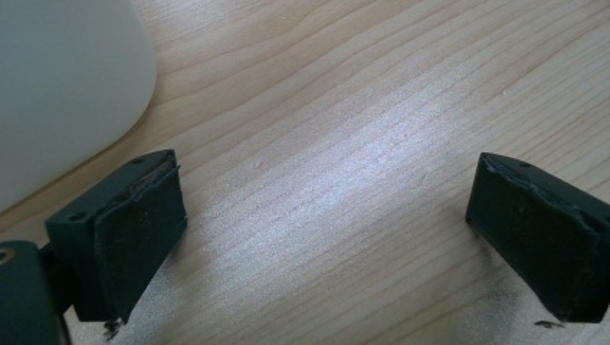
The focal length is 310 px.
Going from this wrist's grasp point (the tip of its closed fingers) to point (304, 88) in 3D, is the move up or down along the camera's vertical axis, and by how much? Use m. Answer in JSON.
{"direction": "up", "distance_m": 0.034}

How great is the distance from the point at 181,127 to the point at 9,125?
1.83 inches

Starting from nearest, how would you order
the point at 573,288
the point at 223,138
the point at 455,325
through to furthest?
the point at 573,288, the point at 455,325, the point at 223,138

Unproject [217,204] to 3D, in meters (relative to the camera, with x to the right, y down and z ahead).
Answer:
(-0.029, 0.011, 0.103)

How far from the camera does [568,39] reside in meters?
0.131

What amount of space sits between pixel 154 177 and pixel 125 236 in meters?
0.016

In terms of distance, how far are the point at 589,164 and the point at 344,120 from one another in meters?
0.087

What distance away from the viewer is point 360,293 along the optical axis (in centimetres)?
9.4

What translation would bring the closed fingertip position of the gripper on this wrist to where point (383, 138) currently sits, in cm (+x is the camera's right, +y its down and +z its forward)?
(1.8, -1.4, 0.1)

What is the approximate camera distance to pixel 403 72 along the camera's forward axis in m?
0.123

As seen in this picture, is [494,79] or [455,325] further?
[494,79]

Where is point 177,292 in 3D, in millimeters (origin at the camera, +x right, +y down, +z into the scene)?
(-38, 36, 93)

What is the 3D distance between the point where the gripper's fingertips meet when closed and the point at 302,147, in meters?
0.015

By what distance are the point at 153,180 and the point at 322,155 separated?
55mm

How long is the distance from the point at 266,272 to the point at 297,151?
0.042m

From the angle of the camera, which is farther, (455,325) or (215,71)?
(215,71)

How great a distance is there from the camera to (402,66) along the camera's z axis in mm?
124

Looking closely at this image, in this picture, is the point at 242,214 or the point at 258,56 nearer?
the point at 242,214

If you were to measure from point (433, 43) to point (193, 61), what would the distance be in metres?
0.098

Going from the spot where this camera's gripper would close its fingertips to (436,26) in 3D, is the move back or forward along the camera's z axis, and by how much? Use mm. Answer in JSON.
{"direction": "forward", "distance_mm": 21}

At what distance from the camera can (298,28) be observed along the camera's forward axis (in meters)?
0.131

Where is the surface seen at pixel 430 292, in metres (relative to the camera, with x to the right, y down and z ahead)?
(0.038, 0.036, 0.094)

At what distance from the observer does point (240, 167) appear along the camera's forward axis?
107 mm

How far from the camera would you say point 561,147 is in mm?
112

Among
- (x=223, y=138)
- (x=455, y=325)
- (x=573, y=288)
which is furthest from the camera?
(x=223, y=138)

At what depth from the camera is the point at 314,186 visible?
10.5cm

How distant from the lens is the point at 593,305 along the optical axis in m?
0.060
